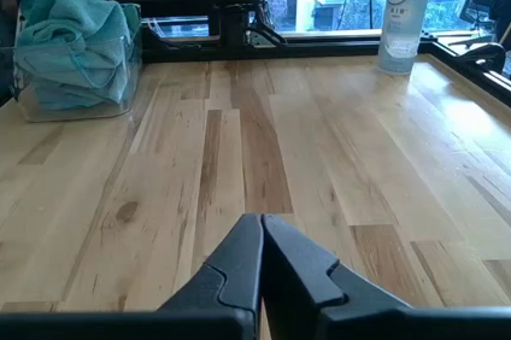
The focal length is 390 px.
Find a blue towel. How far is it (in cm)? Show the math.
Position in the image: (72, 52)
Edges: (17, 39), (132, 41)
Apparent size = √((132 − 17)² + (41 − 39)²) = 115 px
Physical size ≈ 13.7 cm
Distance from the camera = focal length × physical size / apparent size = 390 × 13.7 / 115 = 46.5 cm
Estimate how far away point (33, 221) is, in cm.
35.7
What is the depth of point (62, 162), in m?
0.445
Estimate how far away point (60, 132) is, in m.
0.508
